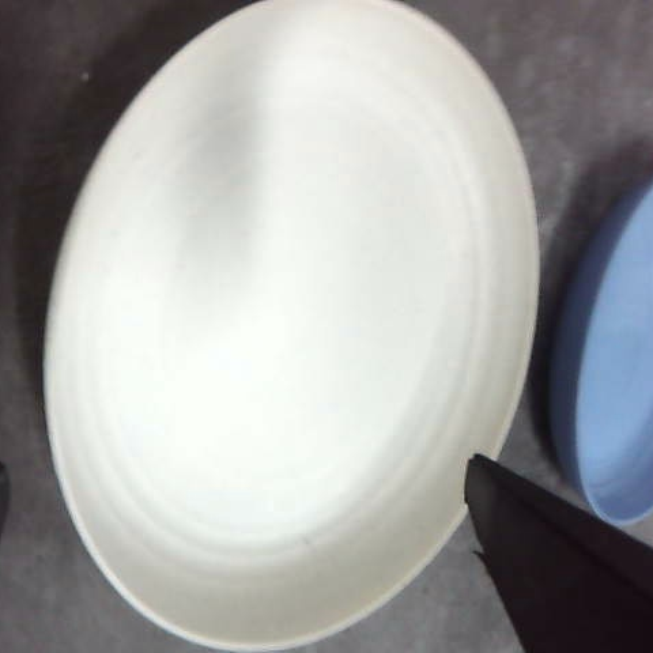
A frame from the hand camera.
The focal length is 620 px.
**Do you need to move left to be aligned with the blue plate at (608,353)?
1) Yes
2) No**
2)

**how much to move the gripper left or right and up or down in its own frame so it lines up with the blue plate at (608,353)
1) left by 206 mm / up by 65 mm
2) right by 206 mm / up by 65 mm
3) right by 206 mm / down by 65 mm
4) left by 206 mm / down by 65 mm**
3)

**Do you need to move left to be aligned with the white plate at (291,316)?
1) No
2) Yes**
1)

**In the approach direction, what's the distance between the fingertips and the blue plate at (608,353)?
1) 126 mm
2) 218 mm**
2)

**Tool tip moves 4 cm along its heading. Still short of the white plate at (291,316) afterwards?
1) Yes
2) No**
1)

